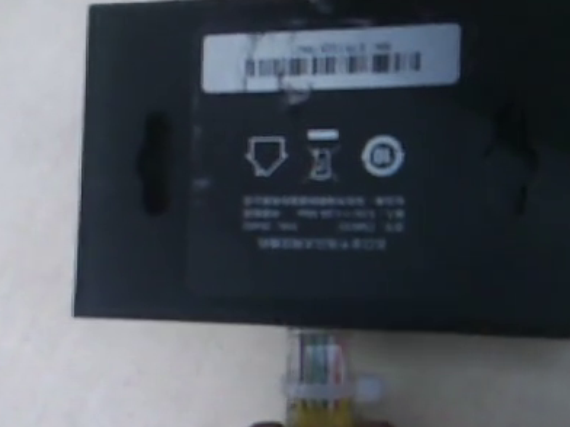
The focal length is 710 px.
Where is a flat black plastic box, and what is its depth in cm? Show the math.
Pixel: (348, 186)
Edges: (340, 328), (346, 14)
Apparent size = √((346 - 340)² + (328 - 14)²) = 314 px
Physical size ≈ 4.7 cm
Depth = focal length · physical size / apparent size = 710 · 4.7 / 314 = 10.6 cm
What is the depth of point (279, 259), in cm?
10.8
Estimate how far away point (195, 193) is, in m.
0.111
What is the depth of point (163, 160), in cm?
11.3
